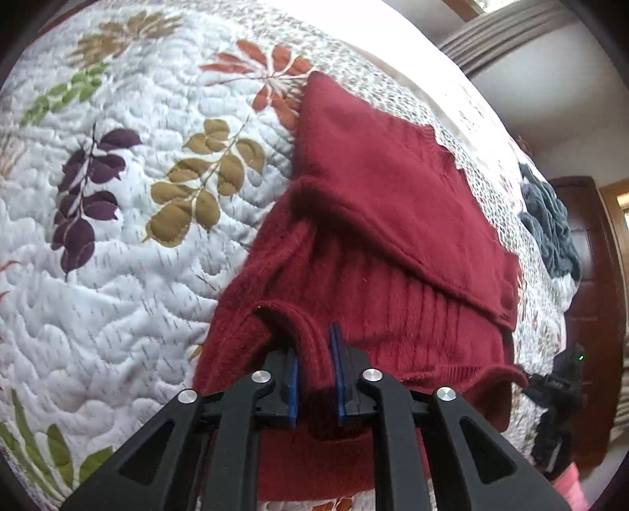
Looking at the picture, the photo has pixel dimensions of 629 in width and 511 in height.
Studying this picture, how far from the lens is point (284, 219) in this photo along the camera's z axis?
143 mm

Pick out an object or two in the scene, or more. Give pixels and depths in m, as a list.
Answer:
- dark red knitted sweater (393, 188): 0.202 m
- white quilt (117, 275): 0.082 m

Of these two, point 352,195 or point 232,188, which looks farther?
point 352,195

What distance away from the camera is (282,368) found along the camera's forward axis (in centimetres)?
8.3

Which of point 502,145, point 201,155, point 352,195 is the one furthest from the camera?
point 502,145

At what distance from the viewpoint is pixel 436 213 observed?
234 millimetres

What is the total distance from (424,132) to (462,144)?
238mm

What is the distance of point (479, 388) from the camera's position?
0.17 metres

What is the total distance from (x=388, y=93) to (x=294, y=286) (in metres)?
0.36

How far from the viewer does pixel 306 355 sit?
0.291ft

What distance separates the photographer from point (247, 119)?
0.491 ft

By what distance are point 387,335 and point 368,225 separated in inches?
3.15

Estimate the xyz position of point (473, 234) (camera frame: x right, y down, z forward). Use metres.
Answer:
(0.221, -0.046, 0.281)

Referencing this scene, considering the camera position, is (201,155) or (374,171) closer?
(201,155)

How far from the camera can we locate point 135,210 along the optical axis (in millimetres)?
91

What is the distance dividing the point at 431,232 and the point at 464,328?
122 millimetres

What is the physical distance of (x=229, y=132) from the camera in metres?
0.14

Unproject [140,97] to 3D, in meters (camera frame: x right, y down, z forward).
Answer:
(-0.122, -0.119, 0.103)
